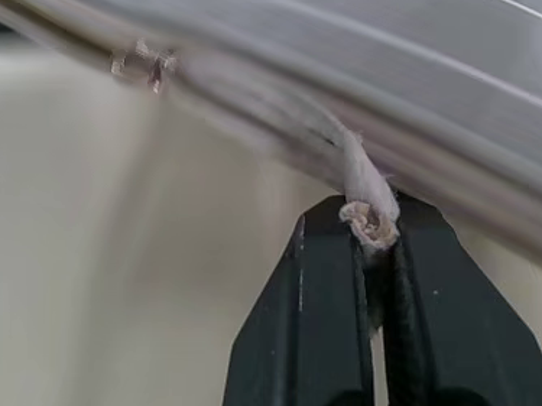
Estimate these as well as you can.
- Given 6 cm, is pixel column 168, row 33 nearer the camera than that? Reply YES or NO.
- NO
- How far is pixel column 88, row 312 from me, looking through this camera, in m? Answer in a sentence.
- Pixel column 88, row 312 has a depth from the camera of 0.158 m.
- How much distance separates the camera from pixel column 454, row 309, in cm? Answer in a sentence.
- Pixel column 454, row 309 sits 6.4 cm from the camera.
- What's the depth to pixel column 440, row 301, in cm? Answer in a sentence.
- Relative to the camera, pixel column 440, row 301 sits at a depth of 6.5 cm.
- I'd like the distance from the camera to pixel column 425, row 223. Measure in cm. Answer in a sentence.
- Looking through the camera, pixel column 425, row 223 is about 7.6 cm away.
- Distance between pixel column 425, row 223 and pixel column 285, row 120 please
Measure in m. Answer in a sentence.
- The segment joining pixel column 425, row 223 and pixel column 285, row 120 has a length of 0.029 m.
